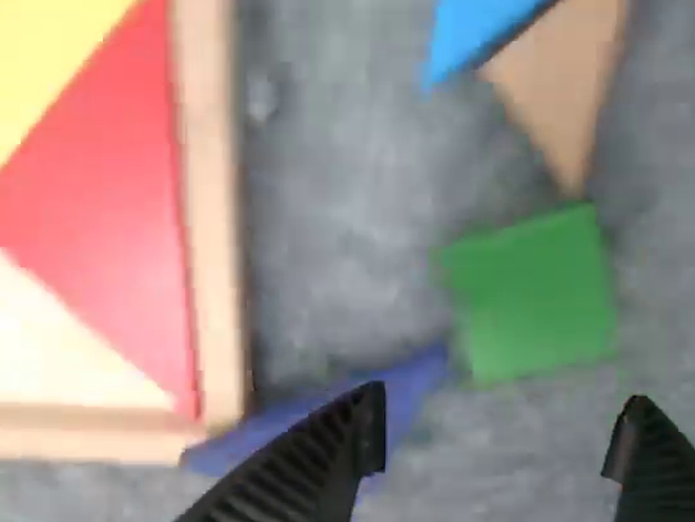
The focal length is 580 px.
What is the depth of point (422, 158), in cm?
13.4
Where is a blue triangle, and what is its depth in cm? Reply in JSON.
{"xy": [483, 34], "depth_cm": 11.7}
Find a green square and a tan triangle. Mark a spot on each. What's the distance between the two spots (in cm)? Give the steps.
Green square: pixel (526, 295), depth ≈ 13.5 cm
Tan triangle: pixel (559, 97), depth ≈ 12.1 cm
Difference across the image ≈ 4.1 cm
Depth difference = 13.5 − 12.1 = 1.4 cm
Distance = √(difference across the image² + depth difference²) = √(4.1² + 1.4²) = 4.3 cm
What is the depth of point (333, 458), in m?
0.101
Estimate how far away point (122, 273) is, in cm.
13.5
